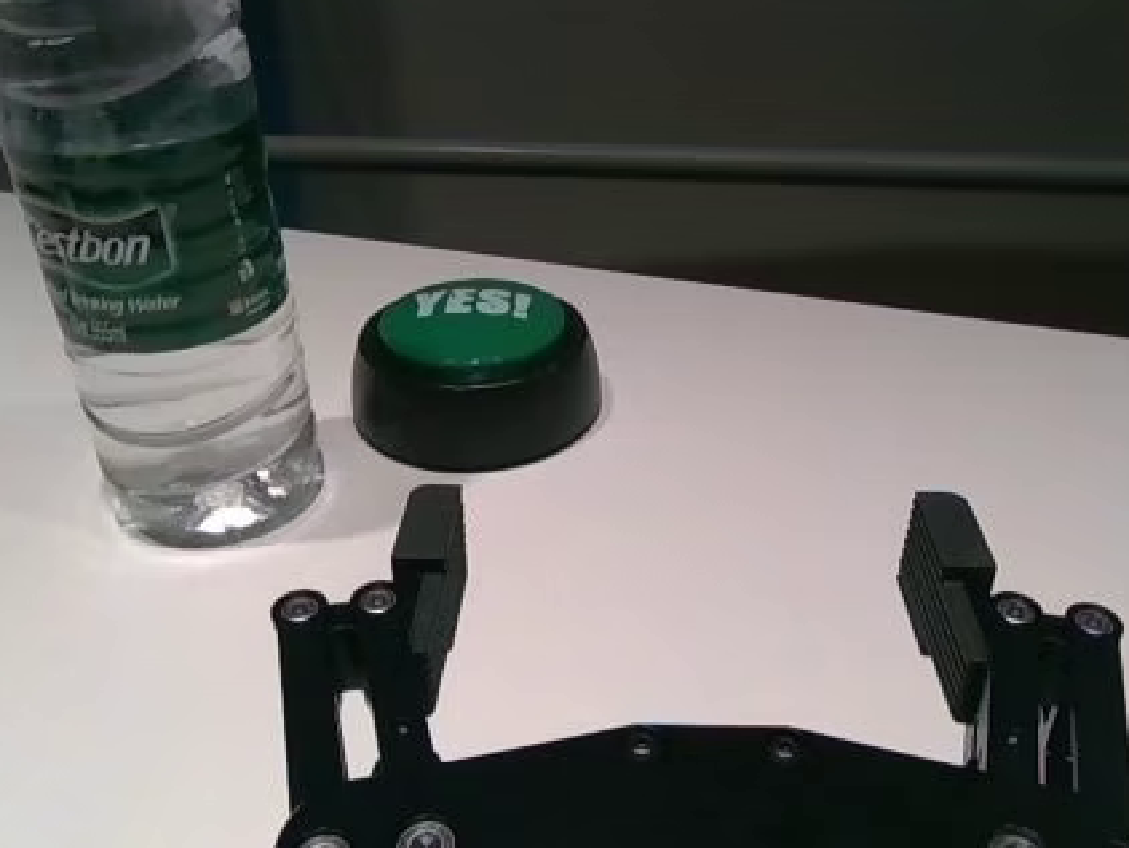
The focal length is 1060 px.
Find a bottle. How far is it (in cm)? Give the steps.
Location: (103, 9)
Endpoints: (6, 158), (255, 110)
Size in the image = √((255 - 6)² + (158 - 110)²) = 254 px
Real size ≈ 5.9 cm
Depth = focal length × real size / size in the image = 1060 × 5.9 / 254 = 24.6 cm
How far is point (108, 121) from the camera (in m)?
0.242
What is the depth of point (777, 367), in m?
0.398
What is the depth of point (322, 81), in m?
0.937
